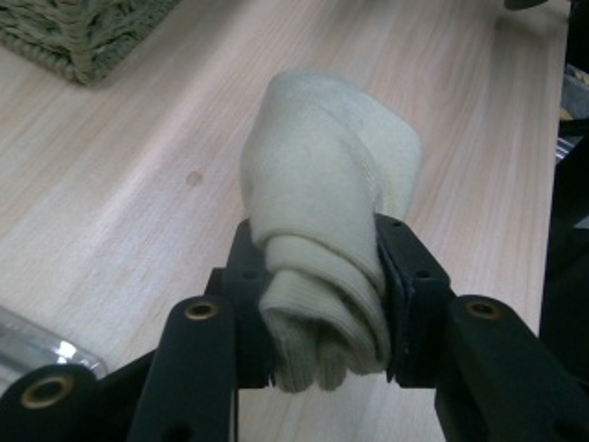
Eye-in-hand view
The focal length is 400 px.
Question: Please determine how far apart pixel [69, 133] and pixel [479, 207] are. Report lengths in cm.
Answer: 17.1 cm.

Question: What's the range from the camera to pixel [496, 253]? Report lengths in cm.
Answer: 17.4 cm.

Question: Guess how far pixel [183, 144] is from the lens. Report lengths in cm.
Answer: 15.0 cm.

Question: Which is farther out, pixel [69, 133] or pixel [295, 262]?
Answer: Pixel [69, 133].

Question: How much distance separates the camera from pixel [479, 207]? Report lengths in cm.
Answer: 18.2 cm.

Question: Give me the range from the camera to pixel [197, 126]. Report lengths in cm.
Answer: 15.5 cm.

